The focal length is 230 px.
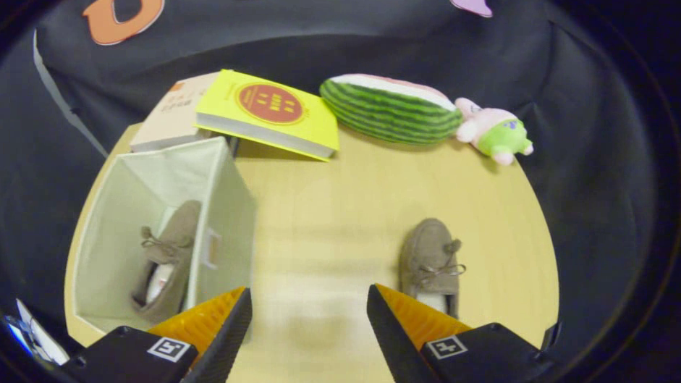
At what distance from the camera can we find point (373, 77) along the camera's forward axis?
402 mm

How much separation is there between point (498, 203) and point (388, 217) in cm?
26.4

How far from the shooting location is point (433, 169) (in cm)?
46.4

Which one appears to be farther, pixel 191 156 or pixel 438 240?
pixel 438 240

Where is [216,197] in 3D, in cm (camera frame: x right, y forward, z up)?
(-11.7, 20.0, -0.6)

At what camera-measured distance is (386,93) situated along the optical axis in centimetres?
37.7

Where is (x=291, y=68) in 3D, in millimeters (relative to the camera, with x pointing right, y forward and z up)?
(-120, 541, 386)

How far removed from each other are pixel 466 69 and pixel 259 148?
68.5 cm

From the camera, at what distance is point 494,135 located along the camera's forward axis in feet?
1.345

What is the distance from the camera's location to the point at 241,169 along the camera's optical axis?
42.6 cm

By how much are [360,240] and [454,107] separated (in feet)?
1.156

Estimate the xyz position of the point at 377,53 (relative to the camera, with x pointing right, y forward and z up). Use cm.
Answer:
(11.8, 52.7, 43.0)

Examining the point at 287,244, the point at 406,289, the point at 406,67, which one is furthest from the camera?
the point at 406,67

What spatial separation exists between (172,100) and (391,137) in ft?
1.603

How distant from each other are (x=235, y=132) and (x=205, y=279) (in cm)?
27.8

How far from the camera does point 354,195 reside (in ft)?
1.339

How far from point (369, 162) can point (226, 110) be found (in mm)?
289

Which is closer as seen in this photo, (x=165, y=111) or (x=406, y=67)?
(x=165, y=111)

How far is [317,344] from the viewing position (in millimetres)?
244

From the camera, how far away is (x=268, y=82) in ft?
1.410

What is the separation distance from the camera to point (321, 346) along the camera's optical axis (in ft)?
0.794

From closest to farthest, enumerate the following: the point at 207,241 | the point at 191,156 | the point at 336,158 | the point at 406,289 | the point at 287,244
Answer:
the point at 207,241 → the point at 191,156 → the point at 406,289 → the point at 287,244 → the point at 336,158
